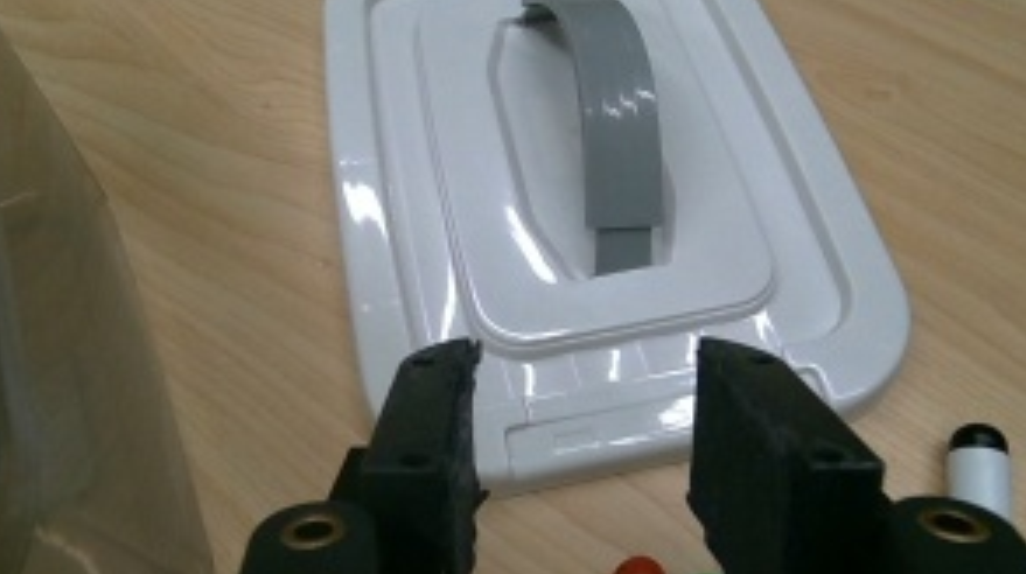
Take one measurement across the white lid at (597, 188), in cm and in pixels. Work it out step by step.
Physical size ≈ 16.8 cm
Endpoints: (346, 239), (830, 142)
Size in pixels = √((830 - 346)² + (239 - 142)²) = 494 px
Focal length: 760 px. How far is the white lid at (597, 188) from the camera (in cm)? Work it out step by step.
Distance from the camera = focal length × physical size / size in pixels = 760 × 16.8 / 494 = 25.8 cm
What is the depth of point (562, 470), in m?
0.21
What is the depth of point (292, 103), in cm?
29.3
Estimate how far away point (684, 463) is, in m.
0.22
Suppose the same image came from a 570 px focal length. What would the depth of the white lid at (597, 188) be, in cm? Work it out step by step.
Distance from the camera = focal length × physical size / size in pixels = 570 × 16.8 / 494 = 19.4 cm
